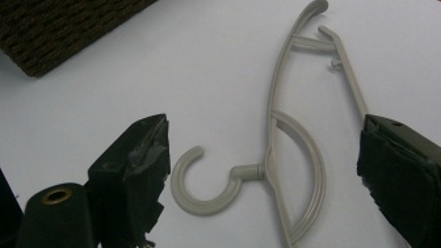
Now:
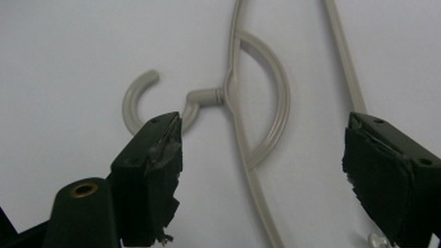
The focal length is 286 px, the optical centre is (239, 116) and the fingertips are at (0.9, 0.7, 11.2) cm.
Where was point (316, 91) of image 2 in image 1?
[349, 166]
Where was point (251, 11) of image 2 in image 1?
[283, 93]
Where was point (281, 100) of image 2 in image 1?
[317, 175]
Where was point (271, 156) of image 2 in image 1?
[311, 231]
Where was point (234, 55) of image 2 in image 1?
[271, 133]
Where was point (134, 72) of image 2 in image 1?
[182, 149]
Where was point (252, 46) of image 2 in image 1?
[287, 125]
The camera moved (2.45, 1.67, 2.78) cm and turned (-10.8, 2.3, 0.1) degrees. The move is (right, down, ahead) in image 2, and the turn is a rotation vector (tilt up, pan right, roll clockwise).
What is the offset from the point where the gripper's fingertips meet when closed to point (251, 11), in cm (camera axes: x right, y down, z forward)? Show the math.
Same point in image 1: (283, 93)
Lens distortion: small
Corrected for the turn = (283, 93) rotated by (10.8, -2.3, -0.1) degrees = (272, 37)
Disparity in y = 37 - 11 = 26 px
Pixels from centre = 37 - 116 = -79 px
Depth = (focal length × move down - pixels from centre × move ahead) / disparity = (286 × 1.67 - (-79) × 2.78) / 26 = (477.62 - (-219.62)) / 26 = 697.24 / 26 = 26.8 cm
Right of the camera = (x - centre x) × depth / focal length = (251 - 239) × 26.8 / 286 = 1.1 cm
Down from the camera = (y - centre y) × depth / focal length = (11 - 116) × 26.8 / 286 = -9.8 cm
From the fingertips = (right, down, depth) - fingertips = (1.1, -9.8, 26.8) - (0.9, 0.7, 11.2) = (0.2, -10.5, 15.6) cm
Between the fingers? no
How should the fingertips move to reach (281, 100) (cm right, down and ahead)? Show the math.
Same point in image 1: (317, 175)
Lens distortion: small
Corrected for the turn = (317, 175) rotated by (10.8, -2.3, -0.1) degrees = (303, 120)
Disparity in x = 303 - 281 = 22 px
Pixels from centre = 303 - 239 = 64 px
Depth = (focal length × move right - pixels from centre × move ahead) / disparity = (286 × 2.45 - 64 × 2.78) / 22 = (700.7 - 177.92) / 22 = 522.78 / 22 = 23.8 cm
Right of the camera = (x - centre x) × depth / focal length = (281 - 239) × 23.8 / 286 = 3.5 cm
Down from the camera = (y - centre y) × depth / focal length = (100 - 116) × 23.8 / 286 = -1.3 cm
From the fingertips = (right, down, depth) - fingertips = (3.5, -1.3, 23.8) - (0.9, 0.7, 11.2) = (2.6, -2.0, 12.6) cm
Between the fingers? no
